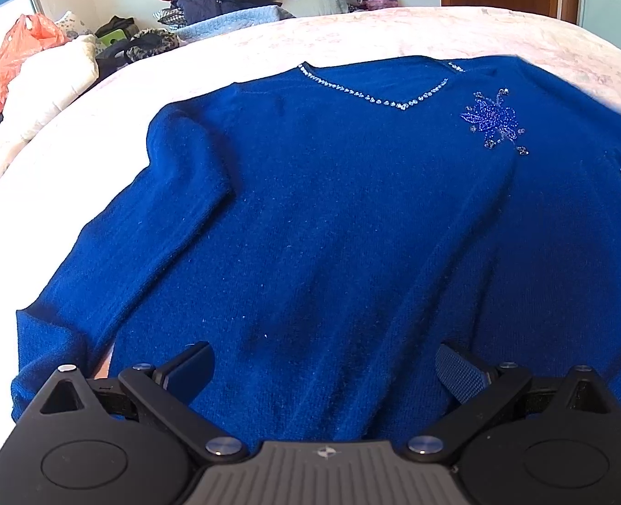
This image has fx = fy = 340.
Question: Estimate depth: the royal blue V-neck sweater located at (x=330, y=213).
Answer: 224 mm

Question: For my depth test, please say which of the spot at (x=437, y=143) and the pale pink bed located at (x=375, y=34) is the farther object.
Answer: the pale pink bed located at (x=375, y=34)

Question: Between the spot at (x=62, y=217) and the spot at (x=551, y=346), which is further from where the shot was taken?
Answer: the spot at (x=62, y=217)

Question: Compute the depth of the spot at (x=301, y=217) in camera coordinates.
Answer: 227 mm

Question: What is the depth value of the spot at (x=72, y=118)?
Answer: 531 mm

